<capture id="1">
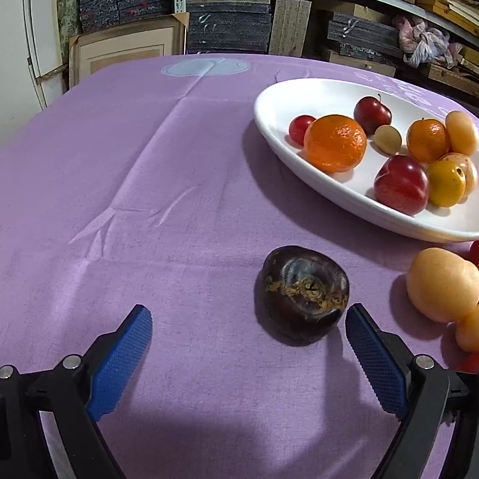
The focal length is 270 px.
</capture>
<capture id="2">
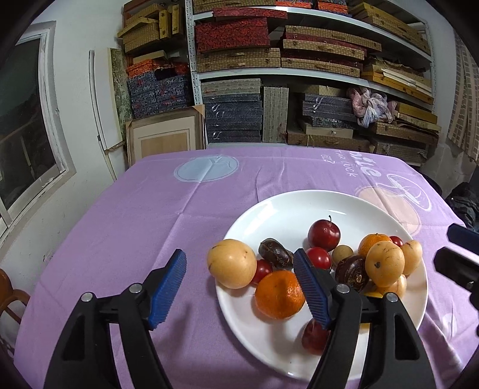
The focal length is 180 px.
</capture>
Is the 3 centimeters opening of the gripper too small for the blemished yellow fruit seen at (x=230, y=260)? Yes
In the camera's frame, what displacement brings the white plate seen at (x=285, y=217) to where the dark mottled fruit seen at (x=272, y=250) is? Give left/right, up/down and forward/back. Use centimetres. Left: 3.2 centimeters, down: 2.8 centimeters and back: 8.0 centimeters
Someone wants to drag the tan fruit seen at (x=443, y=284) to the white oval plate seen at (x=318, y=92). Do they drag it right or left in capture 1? Left
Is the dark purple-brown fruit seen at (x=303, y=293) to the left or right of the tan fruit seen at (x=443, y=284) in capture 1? Left
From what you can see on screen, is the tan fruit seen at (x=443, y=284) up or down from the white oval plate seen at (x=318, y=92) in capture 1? Down
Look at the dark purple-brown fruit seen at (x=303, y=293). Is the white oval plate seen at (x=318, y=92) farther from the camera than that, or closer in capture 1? Farther
